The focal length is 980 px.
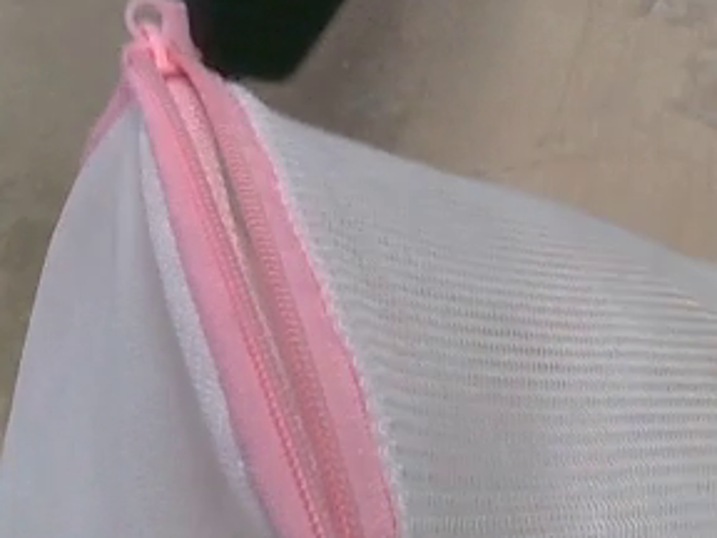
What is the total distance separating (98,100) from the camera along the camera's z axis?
1.313ft

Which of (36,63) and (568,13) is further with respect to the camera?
(36,63)

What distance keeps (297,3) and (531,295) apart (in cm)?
5.7

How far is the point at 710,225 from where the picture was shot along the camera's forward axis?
28.0 cm

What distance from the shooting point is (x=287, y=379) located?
9.5 cm

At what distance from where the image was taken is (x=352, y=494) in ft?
0.293

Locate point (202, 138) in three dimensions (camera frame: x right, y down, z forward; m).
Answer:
(-0.018, -0.015, 0.114)

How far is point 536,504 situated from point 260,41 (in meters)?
0.079

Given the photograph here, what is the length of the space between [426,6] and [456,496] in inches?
11.08

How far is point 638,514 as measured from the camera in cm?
11.9

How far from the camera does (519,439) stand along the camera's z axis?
111mm

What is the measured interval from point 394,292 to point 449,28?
10.05 inches

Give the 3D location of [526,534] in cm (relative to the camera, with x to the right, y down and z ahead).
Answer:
(1.9, 3.0, 10.7)

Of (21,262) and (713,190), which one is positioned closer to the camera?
(713,190)

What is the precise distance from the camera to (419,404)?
10.3 centimetres

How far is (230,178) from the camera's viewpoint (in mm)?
110

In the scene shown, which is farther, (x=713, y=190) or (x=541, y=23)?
(x=541, y=23)
